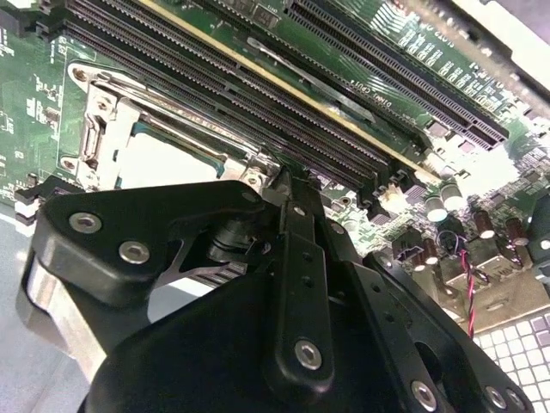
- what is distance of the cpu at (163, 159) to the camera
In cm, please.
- 15 cm.
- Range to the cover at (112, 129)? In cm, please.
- Close to 15 cm.
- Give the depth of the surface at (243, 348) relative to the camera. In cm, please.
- 7 cm or so.
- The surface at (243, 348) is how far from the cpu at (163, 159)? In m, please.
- That's roughly 0.11 m.
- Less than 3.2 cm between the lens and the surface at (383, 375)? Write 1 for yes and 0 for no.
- 0
